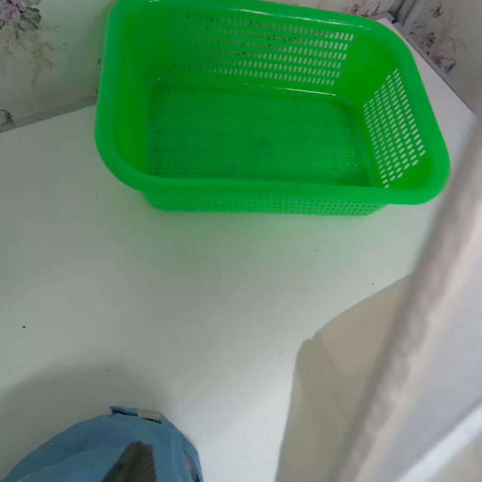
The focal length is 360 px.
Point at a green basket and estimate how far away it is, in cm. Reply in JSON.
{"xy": [264, 105], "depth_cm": 51.2}
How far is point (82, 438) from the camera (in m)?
0.279
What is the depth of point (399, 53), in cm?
47.0
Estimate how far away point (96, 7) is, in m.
0.412
